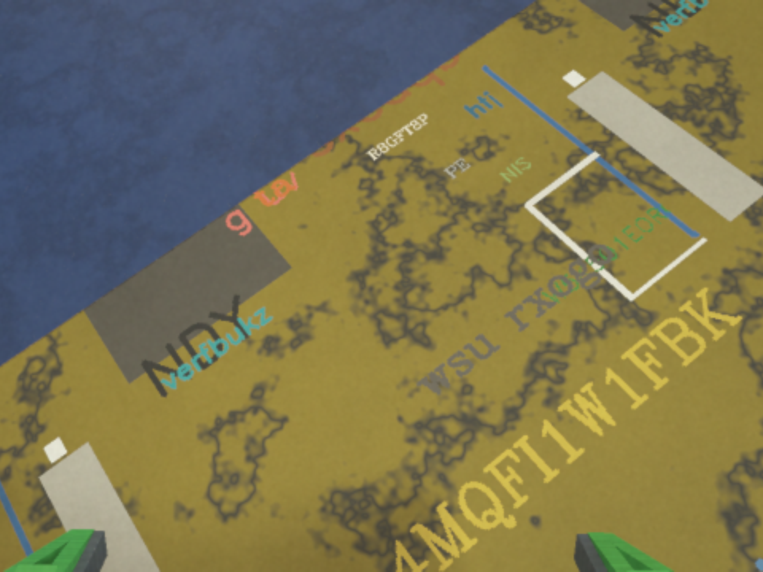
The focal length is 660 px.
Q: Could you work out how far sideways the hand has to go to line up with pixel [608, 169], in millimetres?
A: 84 millimetres right to line up with pixel [608, 169].
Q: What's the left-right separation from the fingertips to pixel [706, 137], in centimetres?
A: Looks like 11.4 centimetres right.
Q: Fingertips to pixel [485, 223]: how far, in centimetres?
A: Roughly 11.2 centimetres.
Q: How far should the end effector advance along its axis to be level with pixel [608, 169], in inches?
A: About 4.0 inches along the axis.
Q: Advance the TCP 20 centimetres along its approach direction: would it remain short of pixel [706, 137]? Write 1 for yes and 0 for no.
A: 0
